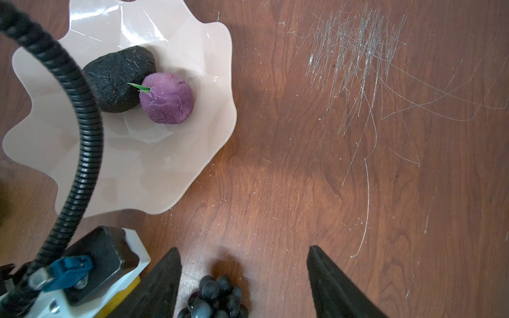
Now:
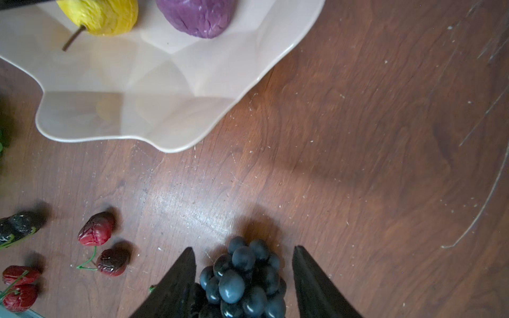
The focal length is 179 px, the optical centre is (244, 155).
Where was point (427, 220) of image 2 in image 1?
[337, 237]
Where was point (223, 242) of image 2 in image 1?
[196, 285]
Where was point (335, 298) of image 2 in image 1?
on the gripper
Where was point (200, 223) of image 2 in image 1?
hidden
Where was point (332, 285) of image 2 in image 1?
on the gripper
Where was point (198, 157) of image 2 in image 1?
[174, 215]
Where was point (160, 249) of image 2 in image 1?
hidden
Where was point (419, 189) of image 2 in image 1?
[327, 216]
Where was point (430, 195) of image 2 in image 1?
[334, 219]
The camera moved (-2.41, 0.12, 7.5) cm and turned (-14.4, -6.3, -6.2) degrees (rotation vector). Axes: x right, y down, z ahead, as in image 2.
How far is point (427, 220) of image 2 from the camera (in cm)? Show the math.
In image 1: (337, 237)
Lens distortion: small
Corrected for the turn = (337, 237) rotated by (14.4, 6.3, 6.2) degrees = (347, 201)
Disparity in x = 347 − 427 = -80 px
Pixels from centre = 347 − 244 = 103 px
Depth = (focal length × move right − pixels from centre × move ahead) ÷ disparity = (179 × (-2.41) − 103 × 7.5) ÷ (-80) = (-431.39 − 772.5) ÷ (-80) = -1203.89 ÷ (-80) = 15.0 cm
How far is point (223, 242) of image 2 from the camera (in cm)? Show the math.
In image 1: (196, 285)
Lens distortion: small, but non-square pixels can throw off triangulation
Estimated depth ≈ 18.4 cm
